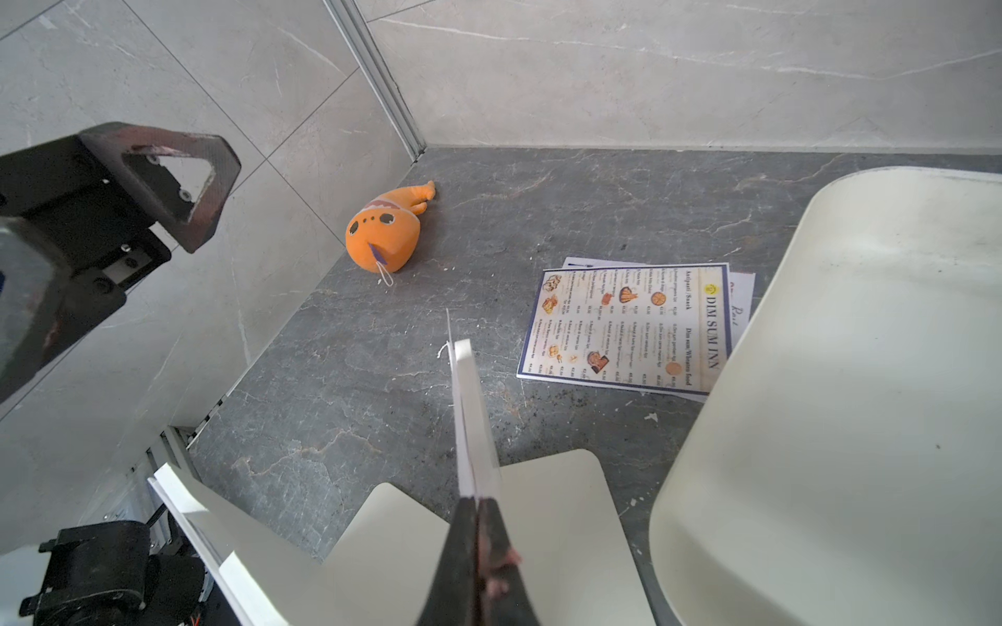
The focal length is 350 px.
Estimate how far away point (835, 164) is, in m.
0.381
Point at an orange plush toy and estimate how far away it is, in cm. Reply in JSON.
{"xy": [385, 232], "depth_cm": 52.3}
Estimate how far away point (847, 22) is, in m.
0.334
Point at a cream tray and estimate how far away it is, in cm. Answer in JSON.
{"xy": [840, 380], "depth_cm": 28.1}
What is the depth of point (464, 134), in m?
0.729
